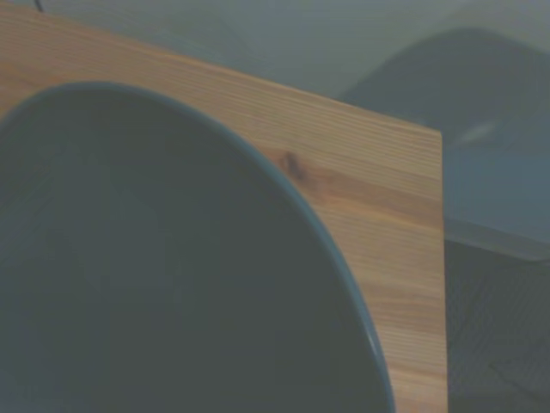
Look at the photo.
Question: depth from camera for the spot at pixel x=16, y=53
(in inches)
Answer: 12.9in

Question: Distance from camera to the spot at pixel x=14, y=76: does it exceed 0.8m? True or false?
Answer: false

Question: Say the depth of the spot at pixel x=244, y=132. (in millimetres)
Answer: 356mm

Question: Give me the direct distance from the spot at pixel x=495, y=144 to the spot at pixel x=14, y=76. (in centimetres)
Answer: 79.4cm

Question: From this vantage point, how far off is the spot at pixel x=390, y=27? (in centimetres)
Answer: 69.8cm

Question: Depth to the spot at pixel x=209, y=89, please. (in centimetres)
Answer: 35.9cm

